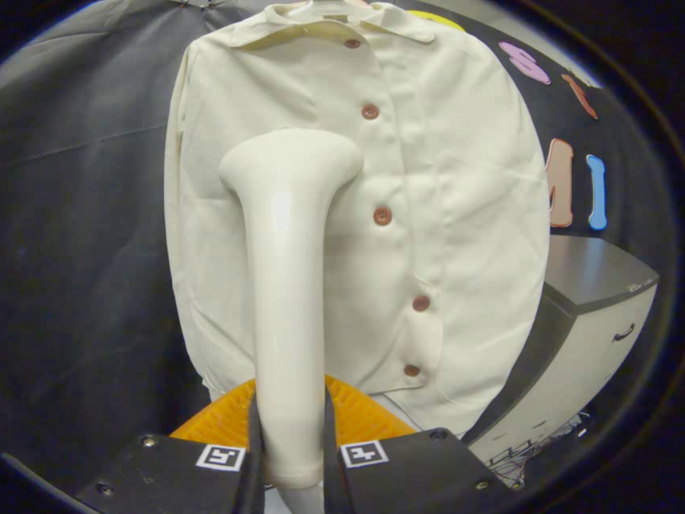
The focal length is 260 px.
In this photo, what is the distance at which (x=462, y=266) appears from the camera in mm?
213

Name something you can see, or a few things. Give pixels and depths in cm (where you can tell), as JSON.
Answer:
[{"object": "garment steamer", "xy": [287, 295]}, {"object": "shirt", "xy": [442, 214], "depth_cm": 20.6}, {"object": "cabinet", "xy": [578, 327]}]

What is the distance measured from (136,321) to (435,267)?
0.423 m

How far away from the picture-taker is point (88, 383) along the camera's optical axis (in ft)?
0.686

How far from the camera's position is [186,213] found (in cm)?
21.4

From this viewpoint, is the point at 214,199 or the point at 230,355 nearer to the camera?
the point at 214,199

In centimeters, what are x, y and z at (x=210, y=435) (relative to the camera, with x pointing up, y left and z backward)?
(-7.4, 4.4, -6.5)

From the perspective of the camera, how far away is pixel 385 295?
8.46 inches

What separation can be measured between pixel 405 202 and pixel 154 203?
378 mm

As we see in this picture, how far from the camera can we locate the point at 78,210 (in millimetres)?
222

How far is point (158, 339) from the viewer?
1.107ft

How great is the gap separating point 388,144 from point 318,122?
0.062 meters

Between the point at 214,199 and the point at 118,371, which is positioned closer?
the point at 214,199

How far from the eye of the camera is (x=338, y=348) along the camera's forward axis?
0.225 m

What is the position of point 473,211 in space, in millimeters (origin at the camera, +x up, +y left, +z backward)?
(45, -114, -204)

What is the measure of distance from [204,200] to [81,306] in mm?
283

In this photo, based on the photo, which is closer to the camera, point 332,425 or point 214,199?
point 332,425

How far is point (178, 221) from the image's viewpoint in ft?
0.735
